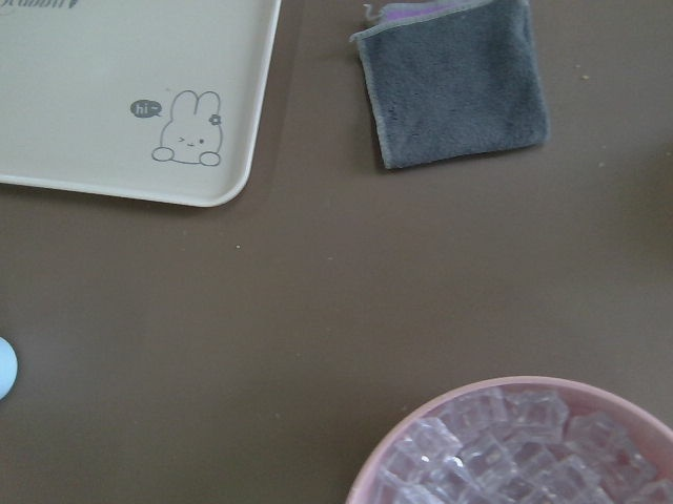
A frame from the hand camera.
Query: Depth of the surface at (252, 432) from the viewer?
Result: 36.6 cm.
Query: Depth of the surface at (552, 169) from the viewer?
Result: 36.0 cm.
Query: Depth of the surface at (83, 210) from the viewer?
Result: 41.0 cm.
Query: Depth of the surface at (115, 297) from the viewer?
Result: 39.6 cm.
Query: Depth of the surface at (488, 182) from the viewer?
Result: 36.5 cm.
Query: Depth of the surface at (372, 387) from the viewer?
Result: 35.8 cm.
